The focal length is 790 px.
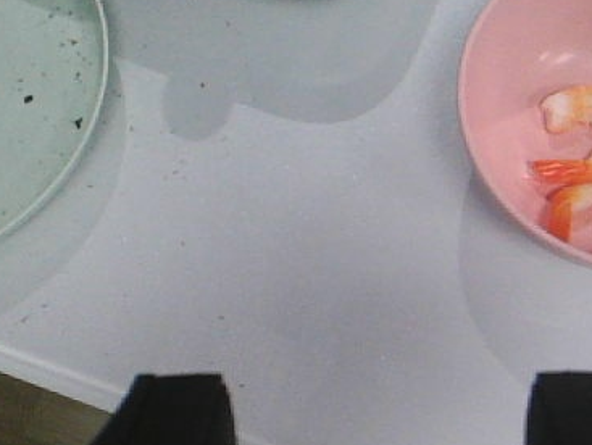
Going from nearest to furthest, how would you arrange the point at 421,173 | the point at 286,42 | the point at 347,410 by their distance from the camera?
1. the point at 347,410
2. the point at 421,173
3. the point at 286,42

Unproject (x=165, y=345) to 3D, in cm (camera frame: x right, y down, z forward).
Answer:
(-5.3, 5.0, 33.0)

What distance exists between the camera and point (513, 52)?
318 mm

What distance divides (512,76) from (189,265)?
15.7 cm

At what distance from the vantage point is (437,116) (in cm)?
35.2

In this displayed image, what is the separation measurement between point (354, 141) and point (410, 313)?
0.082 metres

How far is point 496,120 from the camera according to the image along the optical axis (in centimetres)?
32.2

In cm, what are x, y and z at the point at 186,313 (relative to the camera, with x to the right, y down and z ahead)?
(-4.5, 3.8, 33.4)

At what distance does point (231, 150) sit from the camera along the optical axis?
1.162 feet

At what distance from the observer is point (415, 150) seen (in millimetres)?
347

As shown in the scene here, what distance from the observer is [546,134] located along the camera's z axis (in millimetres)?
330

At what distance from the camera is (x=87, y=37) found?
0.369 m

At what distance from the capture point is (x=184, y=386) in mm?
105

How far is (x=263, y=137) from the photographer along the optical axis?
355 mm

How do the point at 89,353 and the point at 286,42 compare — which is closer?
the point at 89,353

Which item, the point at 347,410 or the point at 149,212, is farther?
the point at 149,212

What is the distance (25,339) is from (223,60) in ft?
0.484

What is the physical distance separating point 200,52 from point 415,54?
99mm

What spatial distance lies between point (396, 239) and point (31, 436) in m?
0.901

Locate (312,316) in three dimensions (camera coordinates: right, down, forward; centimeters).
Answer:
(0.7, 3.9, 32.9)

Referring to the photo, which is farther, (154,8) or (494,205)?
(154,8)

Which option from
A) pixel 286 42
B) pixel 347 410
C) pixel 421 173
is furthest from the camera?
pixel 286 42

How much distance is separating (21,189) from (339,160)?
0.135 metres
